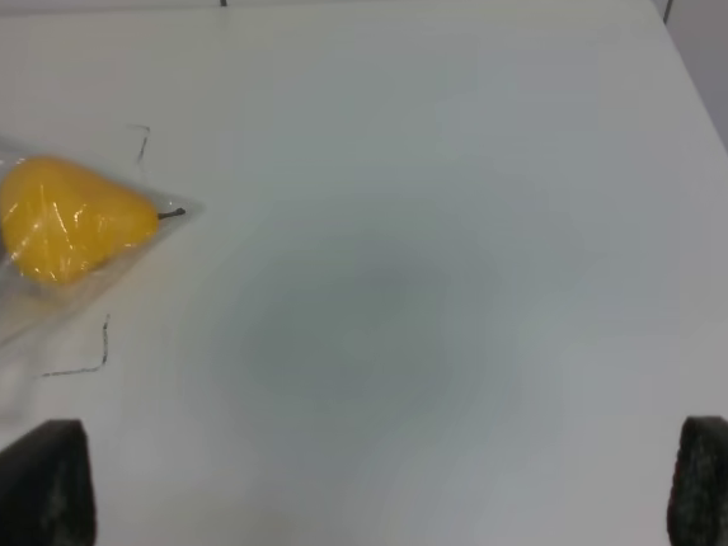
The spot at [301, 504] — depth? -> ~39.6 cm
The yellow fruit is less than 30 cm from camera, true? (Y/N) -> N
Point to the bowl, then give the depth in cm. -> bowl not visible
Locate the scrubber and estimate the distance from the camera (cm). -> no scrubber in this image
please estimate depth for the spot at [433, 38] -> ~66.6 cm
